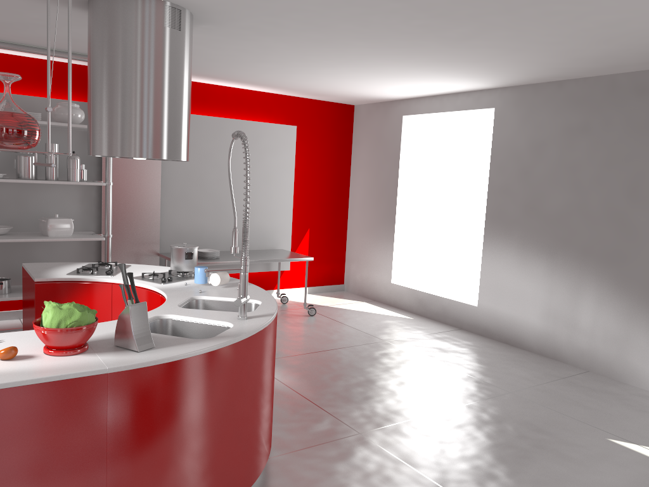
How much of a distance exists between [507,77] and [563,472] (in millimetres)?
3488

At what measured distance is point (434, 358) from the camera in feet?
16.9

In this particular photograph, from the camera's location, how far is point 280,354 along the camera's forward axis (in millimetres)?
5024

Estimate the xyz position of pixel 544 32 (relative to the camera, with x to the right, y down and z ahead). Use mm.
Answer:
(1423, -1365, 3641)

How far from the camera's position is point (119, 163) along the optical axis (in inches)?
225

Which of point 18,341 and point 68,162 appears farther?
point 68,162

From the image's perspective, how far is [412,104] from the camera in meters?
6.80

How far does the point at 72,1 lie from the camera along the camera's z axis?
139 inches

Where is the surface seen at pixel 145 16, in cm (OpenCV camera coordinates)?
(-107, -135, 335)

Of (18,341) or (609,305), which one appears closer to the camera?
(18,341)

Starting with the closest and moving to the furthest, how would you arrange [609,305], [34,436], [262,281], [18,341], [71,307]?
[34,436], [71,307], [18,341], [609,305], [262,281]

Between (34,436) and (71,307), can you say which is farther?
(71,307)

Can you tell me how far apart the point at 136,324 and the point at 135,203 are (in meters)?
3.93

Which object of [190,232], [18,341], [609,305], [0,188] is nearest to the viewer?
[18,341]

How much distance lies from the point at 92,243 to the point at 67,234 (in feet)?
1.76

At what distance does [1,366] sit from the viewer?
196 cm

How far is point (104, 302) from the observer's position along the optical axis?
3580 millimetres

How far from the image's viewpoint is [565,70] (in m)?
4.74

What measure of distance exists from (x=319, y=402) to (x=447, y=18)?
2.69 m

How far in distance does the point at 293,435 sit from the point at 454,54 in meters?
3.06

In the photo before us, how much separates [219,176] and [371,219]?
216 centimetres

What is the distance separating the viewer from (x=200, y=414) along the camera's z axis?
2302mm

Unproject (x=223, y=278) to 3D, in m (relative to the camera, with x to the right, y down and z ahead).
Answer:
(-0.62, 0.21, 3.43)
